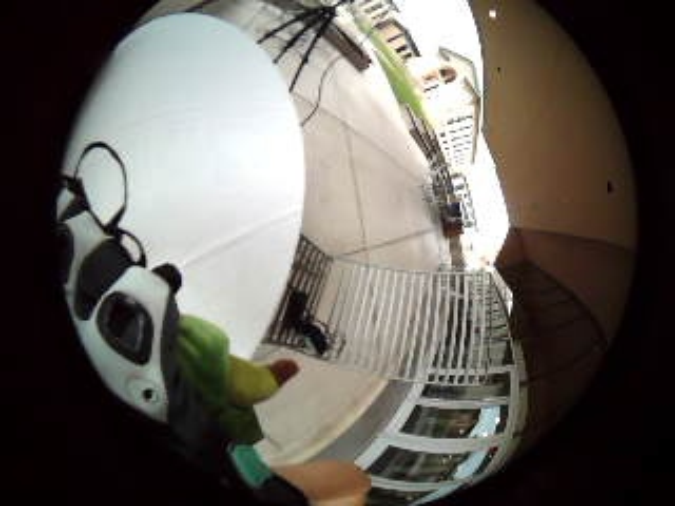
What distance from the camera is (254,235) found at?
0.17 m

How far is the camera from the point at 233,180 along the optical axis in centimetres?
15.8

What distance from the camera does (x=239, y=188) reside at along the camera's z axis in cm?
16.4

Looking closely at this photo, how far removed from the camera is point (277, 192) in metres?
0.20

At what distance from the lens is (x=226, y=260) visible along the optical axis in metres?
0.14

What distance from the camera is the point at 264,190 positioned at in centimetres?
18.9

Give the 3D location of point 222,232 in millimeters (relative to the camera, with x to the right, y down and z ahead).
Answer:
(-131, -11, 147)

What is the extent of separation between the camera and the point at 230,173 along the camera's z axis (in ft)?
0.51

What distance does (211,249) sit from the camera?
136 millimetres

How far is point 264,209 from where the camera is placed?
18.9 centimetres
